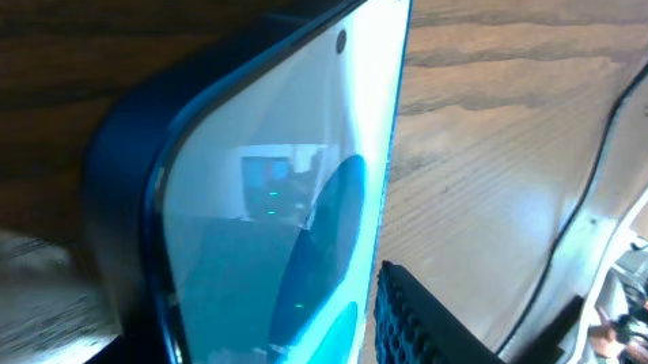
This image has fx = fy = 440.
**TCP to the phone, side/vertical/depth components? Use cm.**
left 1, up 4 and back 1

